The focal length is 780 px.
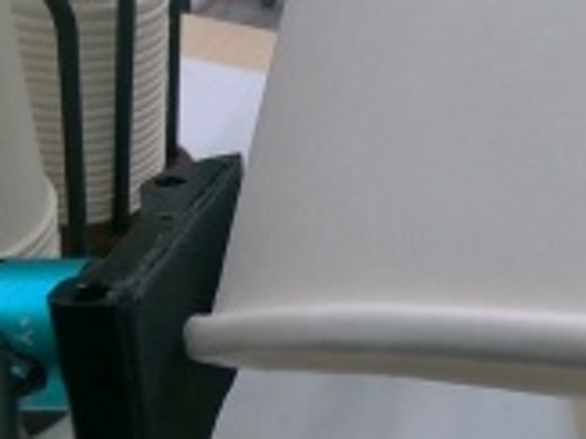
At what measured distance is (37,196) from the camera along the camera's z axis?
10.12 inches

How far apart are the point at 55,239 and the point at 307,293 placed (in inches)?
8.55

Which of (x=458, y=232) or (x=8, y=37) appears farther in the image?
(x=8, y=37)

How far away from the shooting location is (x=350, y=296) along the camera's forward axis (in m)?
0.068

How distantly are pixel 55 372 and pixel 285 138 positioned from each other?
0.107ft

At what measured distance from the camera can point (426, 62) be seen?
0.073m

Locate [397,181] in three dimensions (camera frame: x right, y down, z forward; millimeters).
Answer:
(10, -3, 70)

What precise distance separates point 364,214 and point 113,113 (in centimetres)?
25.5

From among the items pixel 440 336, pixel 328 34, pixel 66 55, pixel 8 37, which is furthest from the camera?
pixel 66 55

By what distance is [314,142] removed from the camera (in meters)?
0.079

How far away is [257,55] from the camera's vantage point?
1.851ft

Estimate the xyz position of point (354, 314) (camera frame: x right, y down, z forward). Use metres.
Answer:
(0.005, 0.008, 0.066)

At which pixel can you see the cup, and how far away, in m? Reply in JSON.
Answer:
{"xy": [548, 77], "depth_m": 0.068}

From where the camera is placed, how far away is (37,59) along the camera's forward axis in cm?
28.8

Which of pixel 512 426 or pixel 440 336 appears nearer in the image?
pixel 440 336

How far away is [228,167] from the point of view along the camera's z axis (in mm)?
101

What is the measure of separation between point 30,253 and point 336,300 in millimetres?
206

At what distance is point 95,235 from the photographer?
1.106 feet
